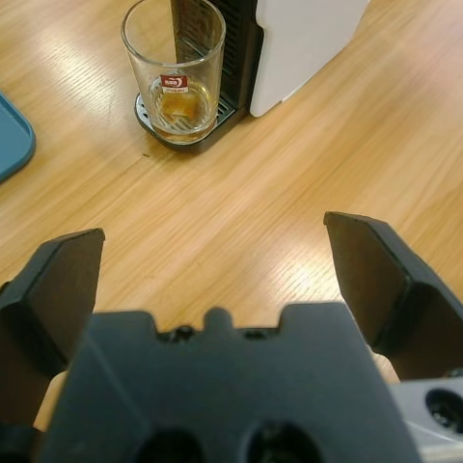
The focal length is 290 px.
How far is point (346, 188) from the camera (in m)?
0.290
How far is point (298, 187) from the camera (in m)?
0.288
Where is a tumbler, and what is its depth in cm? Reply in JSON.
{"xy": [176, 72], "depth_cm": 19.6}
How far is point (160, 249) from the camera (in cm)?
26.5
